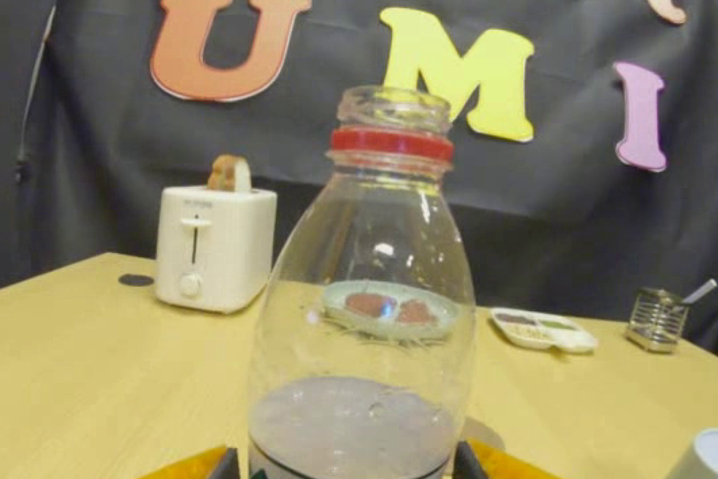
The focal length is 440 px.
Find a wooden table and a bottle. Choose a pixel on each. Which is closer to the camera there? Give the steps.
Wooden table: at (10, 399), depth ≈ 25.6 cm
Bottle: at (354, 372), depth ≈ 10.4 cm
Comparison: 10.4 < 25.6
Closer: bottle
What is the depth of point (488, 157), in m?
0.816
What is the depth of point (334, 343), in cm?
10.5
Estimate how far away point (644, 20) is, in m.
0.746
